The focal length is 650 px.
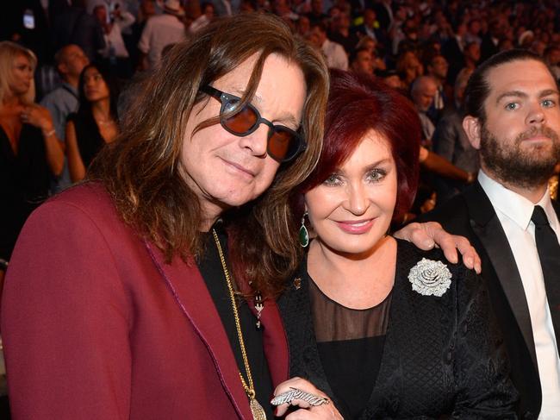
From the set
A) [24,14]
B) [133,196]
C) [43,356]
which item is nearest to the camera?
[43,356]

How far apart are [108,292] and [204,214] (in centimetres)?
54

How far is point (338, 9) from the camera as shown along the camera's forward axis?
11555mm

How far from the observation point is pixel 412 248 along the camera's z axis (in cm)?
250

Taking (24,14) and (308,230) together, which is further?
(24,14)

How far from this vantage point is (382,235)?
2301mm

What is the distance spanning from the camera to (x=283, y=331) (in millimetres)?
2162

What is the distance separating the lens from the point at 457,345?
2229mm

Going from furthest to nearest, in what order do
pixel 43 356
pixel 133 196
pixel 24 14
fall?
pixel 24 14 > pixel 133 196 > pixel 43 356

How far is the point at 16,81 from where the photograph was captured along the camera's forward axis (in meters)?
4.80

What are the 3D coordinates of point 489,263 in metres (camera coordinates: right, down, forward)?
(0.87, 0.22, 2.70)

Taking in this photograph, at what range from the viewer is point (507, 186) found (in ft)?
9.56

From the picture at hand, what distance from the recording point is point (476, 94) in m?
3.13

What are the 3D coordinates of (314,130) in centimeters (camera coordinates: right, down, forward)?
(11, -24, 199)

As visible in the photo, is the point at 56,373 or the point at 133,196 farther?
the point at 133,196

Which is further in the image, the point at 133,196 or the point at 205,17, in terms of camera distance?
the point at 205,17

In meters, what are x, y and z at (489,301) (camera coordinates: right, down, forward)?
(0.78, 0.34, 2.42)

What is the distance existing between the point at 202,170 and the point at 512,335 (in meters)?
1.52

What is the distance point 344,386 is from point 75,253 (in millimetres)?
1194

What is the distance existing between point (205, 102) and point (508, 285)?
157 cm

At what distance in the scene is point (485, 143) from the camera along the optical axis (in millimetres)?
3025

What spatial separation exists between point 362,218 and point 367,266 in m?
0.27

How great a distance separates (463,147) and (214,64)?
479 cm
